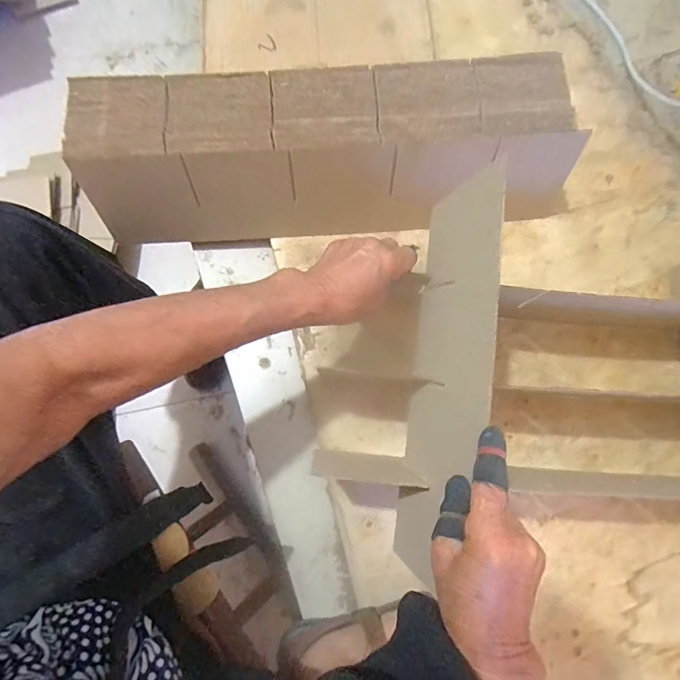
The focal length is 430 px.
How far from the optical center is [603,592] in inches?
19.08

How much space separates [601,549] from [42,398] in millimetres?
575

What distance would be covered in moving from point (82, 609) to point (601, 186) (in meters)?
0.767

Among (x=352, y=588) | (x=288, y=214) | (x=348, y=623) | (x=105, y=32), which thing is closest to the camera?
(x=348, y=623)

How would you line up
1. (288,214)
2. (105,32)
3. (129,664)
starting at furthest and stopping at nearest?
(105,32) → (288,214) → (129,664)

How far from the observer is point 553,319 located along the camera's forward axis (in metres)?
0.542

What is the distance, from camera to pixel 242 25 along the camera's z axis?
0.513 metres

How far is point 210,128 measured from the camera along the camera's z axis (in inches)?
18.48

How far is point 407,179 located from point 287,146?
14.7 cm

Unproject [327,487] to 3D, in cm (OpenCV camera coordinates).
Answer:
(-1.5, 17.9, 52.0)

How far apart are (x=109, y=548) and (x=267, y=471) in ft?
0.652

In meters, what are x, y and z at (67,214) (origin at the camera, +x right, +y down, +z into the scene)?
(-0.487, -0.224, 0.768)

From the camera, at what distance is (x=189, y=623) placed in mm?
376

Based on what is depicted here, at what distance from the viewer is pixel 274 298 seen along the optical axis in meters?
0.344

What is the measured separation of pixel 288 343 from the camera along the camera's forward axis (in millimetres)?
565

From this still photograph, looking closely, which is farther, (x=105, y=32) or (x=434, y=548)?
(x=105, y=32)

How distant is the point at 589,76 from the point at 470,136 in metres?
0.366

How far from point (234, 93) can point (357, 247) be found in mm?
253

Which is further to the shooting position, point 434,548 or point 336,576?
point 336,576

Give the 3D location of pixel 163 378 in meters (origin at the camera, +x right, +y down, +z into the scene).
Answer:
(-0.129, 0.028, 0.315)

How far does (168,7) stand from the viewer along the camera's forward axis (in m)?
1.078

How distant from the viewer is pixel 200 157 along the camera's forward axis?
18.47 inches

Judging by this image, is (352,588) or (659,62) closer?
(352,588)
